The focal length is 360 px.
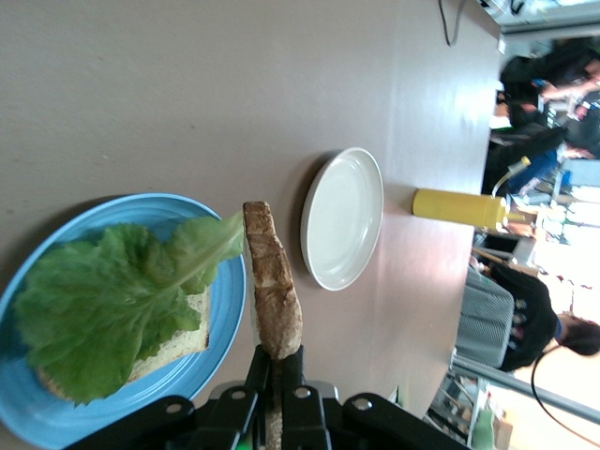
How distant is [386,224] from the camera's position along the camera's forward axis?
0.70m

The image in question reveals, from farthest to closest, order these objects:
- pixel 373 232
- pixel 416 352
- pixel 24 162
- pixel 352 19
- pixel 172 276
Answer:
pixel 416 352 > pixel 373 232 > pixel 352 19 > pixel 172 276 > pixel 24 162

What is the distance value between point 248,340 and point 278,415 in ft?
1.01

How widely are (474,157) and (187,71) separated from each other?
1.12 metres

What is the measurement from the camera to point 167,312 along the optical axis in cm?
28.5

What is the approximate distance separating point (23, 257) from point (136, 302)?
0.08m

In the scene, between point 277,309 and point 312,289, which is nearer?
point 277,309

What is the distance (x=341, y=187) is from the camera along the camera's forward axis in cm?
53.5

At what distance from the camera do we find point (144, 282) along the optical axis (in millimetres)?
271

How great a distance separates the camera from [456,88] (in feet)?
2.96

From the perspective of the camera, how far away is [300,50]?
1.358ft

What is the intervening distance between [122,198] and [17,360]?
12.3 centimetres

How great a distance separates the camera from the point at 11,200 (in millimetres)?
225

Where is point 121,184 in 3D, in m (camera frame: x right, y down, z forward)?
(-0.140, -0.034, 0.278)

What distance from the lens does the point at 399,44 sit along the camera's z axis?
1.999 ft

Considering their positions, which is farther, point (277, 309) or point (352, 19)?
point (352, 19)

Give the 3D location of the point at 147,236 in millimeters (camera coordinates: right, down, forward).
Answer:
(-122, 6, 284)

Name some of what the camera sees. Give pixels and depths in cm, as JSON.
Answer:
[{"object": "lettuce", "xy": [103, 301], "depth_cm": 25.1}]
